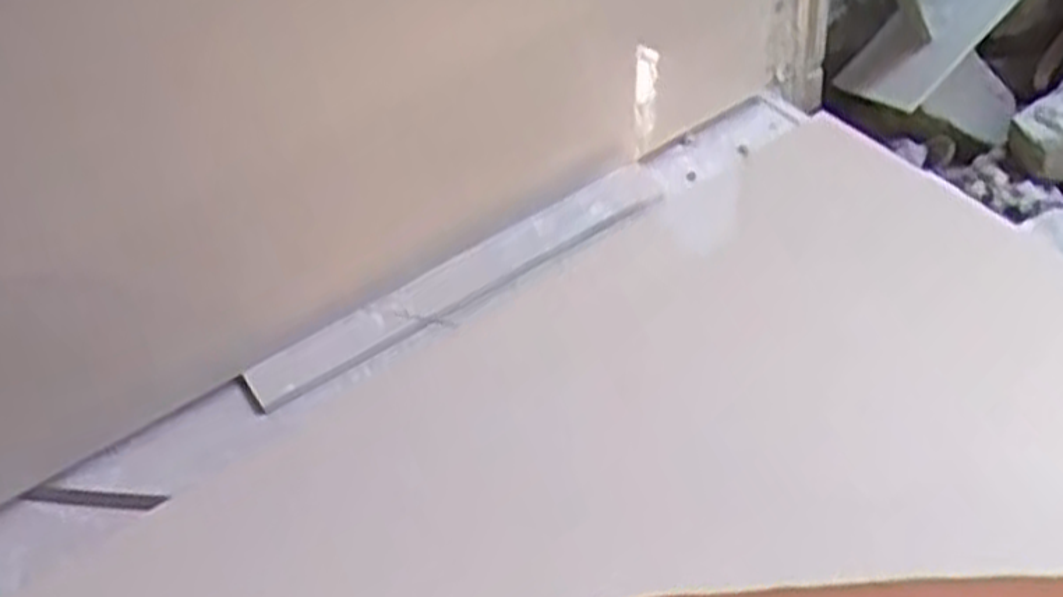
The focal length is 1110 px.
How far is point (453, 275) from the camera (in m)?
0.693
